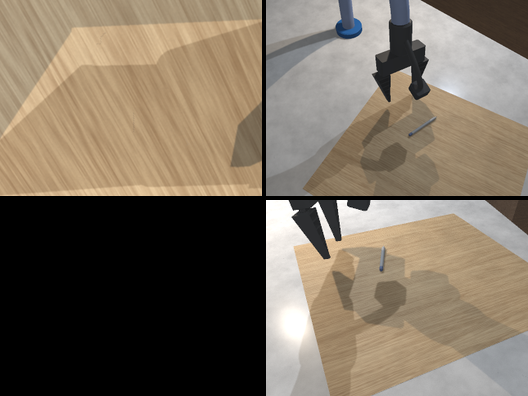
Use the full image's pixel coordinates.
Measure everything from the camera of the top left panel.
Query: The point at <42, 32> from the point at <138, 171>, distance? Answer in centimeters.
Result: 6 centimeters.
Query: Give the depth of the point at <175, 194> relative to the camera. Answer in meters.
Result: 0.13 meters.
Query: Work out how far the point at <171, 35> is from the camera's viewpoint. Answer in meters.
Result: 0.12 meters.
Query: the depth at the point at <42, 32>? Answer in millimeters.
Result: 110 millimeters.
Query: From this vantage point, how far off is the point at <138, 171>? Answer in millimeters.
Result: 127 millimeters.
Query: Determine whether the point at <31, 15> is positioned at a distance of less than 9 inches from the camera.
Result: Yes.
